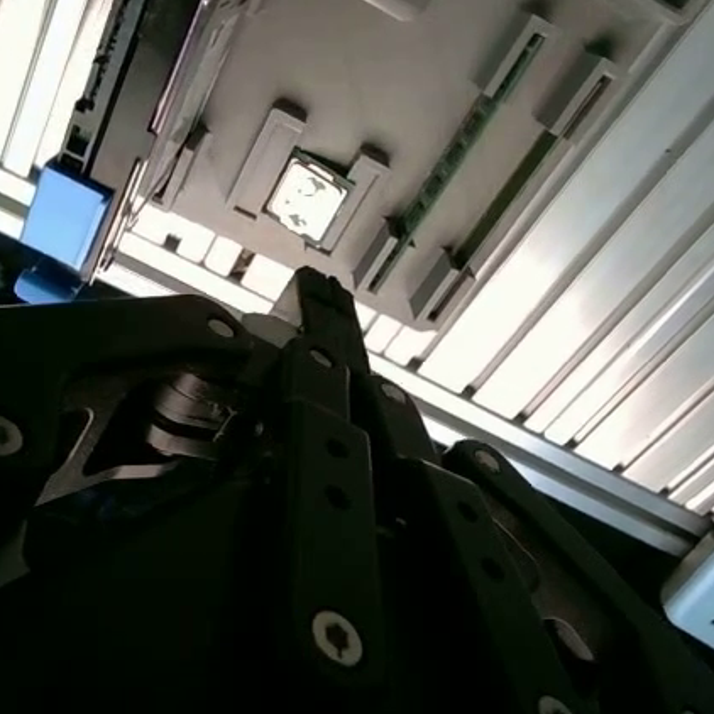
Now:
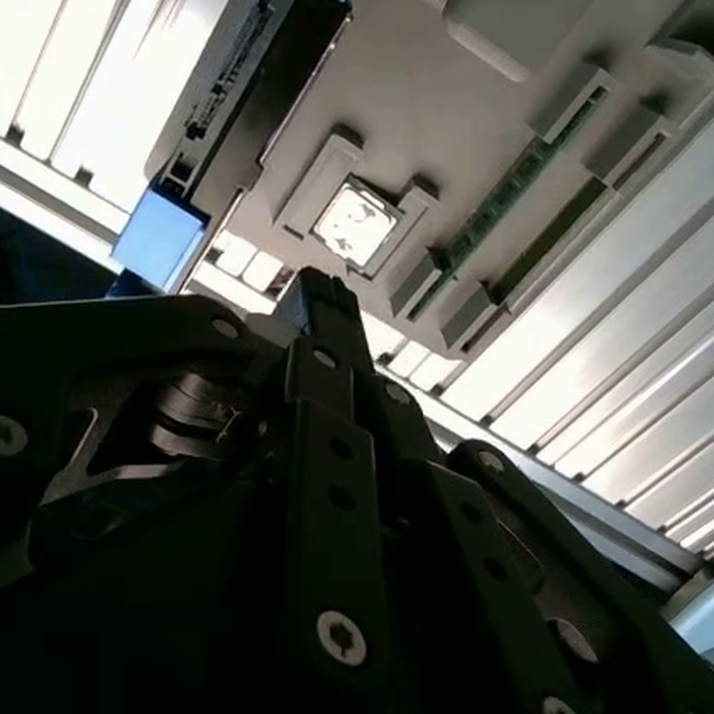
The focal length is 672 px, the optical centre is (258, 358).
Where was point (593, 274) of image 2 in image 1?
[561, 229]
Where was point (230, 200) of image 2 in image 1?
[130, 170]
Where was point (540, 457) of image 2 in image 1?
[528, 425]
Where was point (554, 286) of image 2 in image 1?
[522, 245]
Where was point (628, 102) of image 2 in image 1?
[573, 49]
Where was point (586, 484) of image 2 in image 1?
[579, 451]
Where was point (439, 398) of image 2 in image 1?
[416, 372]
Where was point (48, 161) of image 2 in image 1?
[0, 163]
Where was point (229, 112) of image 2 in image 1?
[114, 81]
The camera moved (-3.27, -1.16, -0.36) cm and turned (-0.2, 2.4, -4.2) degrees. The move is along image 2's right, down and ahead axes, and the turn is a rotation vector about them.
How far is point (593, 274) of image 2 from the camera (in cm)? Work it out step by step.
In image 1: (561, 229)
Lens distortion: small
Corrected for the turn = (561, 229) rotated by (0.2, -2.4, 4.2) degrees = (536, 250)
Shift in x = 536 - 593 = -57 px
Pixels from centre = 536 - 258 = 278 px
Depth = (focal length * move right - pixels from centre * move ahead) / shift = (672 * (-3.27) - 278 * (-0.36)) / (-57) = (-2197.44 - (-100.08)) / (-57) = -2097.36 / (-57) = 36.8 cm
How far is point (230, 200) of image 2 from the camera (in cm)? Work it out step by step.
In image 1: (130, 170)
Lens distortion: small
Corrected for the turn = (130, 170) rotated by (0.2, -2.4, 4.2) degrees = (115, 156)
Shift in x = 115 - 230 = -115 px
Pixels from centre = 115 - 258 = -143 px
Depth = (focal length * move right - pixels from centre * move ahead) / shift = (672 * (-3.27) - (-143) * (-0.36)) / (-115) = (-2197.44 - 51.48) / (-115) = -2248.92 / (-115) = 19.6 cm
